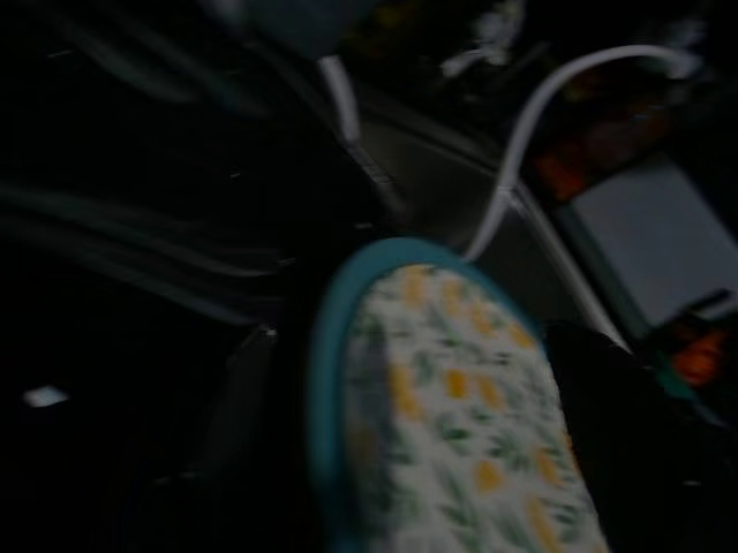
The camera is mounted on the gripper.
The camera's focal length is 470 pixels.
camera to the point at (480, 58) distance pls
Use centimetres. 50.3 cm.
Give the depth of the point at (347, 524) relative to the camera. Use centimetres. 10.3 cm.
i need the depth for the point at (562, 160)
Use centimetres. 74.9 cm.
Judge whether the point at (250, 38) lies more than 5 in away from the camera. Yes.
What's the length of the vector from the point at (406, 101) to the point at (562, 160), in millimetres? 391 mm.
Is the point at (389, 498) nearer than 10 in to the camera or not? Yes.
